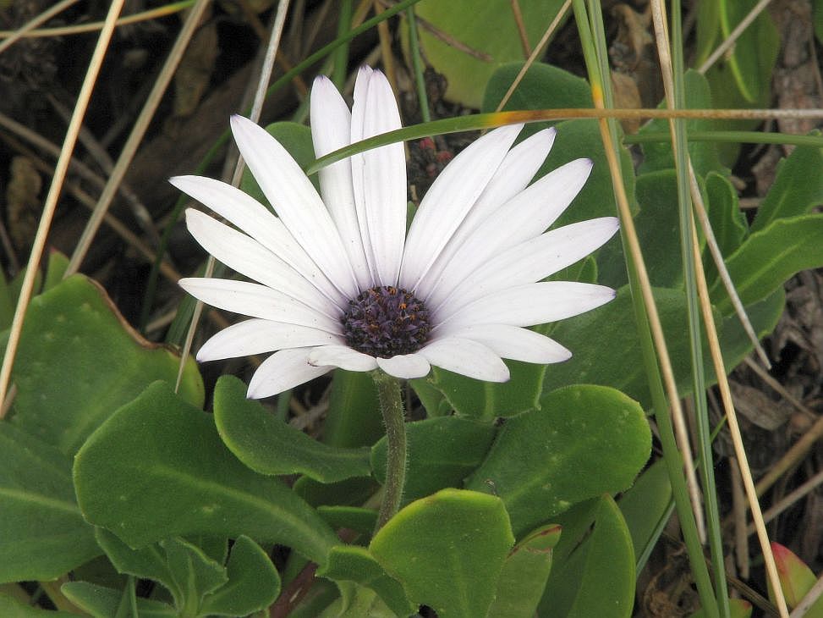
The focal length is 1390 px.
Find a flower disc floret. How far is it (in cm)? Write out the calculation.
Pixel: (386, 322)
Endpoints: (342, 321), (429, 323)
Size in pixels = √((429 - 342)² + (323 - 321)²) = 87 px
True size ≈ 1.2 cm
Distance from the camera = focal length × true size / size in pixels = 1390 × 1.2 / 87 = 19.2 cm
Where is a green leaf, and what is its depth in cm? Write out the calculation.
Pixel: (183, 482)
Endpoints: (85, 446), (336, 537)
Size in pixels = √((336 - 85)² + (537 - 446)²) = 267 px
True size ≈ 3.7 cm
Distance from the camera = focal length × true size / size in pixels = 1390 × 3.7 / 267 = 19.3 cm
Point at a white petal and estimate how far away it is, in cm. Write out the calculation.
Pixel: (380, 176)
Endpoints: (370, 69), (386, 284)
Size in pixels = √((386 - 370)² + (284 - 69)²) = 216 px
True size ≈ 3.0 cm
Distance from the camera = focal length × true size / size in pixels = 1390 × 3.0 / 216 = 19.3 cm
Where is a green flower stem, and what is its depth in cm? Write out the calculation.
Pixel: (393, 445)
Endpoints: (390, 376), (392, 516)
Size in pixels = √((392 - 390)² + (516 - 376)²) = 140 px
True size ≈ 1.8 cm
Distance from the camera = focal length × true size / size in pixels = 1390 × 1.8 / 140 = 17.9 cm
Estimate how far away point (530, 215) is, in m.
0.183
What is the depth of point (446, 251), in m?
0.197
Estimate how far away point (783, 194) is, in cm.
22.9
